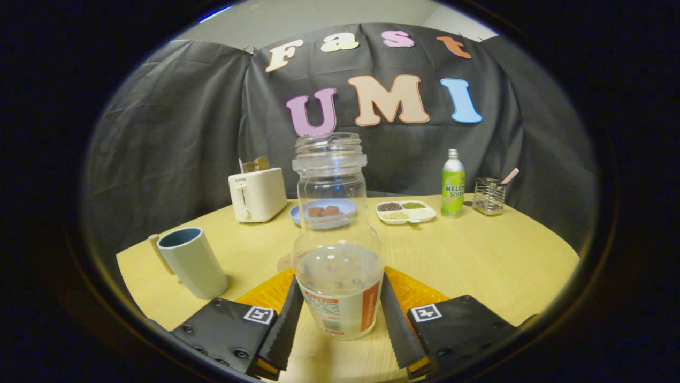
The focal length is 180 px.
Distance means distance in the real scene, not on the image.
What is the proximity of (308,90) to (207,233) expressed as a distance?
0.891 m

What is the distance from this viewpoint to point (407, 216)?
40.1 centimetres

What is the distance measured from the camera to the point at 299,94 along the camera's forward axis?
0.817m

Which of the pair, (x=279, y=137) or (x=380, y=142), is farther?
(x=279, y=137)

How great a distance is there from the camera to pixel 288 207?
0.603 metres

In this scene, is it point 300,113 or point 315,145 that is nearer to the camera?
point 315,145

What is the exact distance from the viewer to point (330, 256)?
0.090 m

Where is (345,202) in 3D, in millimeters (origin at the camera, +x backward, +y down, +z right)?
(-90, 6, 3)

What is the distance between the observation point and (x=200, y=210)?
65.0 cm

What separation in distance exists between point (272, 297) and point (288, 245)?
26.1 centimetres

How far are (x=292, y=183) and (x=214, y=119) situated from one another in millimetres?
652

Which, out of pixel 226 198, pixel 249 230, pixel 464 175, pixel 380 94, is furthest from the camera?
pixel 226 198

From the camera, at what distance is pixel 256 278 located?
0.719 ft

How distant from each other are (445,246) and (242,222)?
544 millimetres

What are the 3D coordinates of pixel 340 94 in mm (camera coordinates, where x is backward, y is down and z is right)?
(-747, -552, -3)

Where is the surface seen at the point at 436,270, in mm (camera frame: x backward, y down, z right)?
(-202, 131, 139)

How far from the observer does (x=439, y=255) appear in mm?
237

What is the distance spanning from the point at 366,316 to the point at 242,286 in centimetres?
20.1

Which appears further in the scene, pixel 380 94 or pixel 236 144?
pixel 236 144

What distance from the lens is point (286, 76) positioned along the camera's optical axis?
0.824m

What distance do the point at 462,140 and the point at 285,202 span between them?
789 mm

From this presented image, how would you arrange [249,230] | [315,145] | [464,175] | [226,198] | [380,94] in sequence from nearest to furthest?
[315,145], [464,175], [249,230], [380,94], [226,198]

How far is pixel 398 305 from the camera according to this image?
0.247 ft
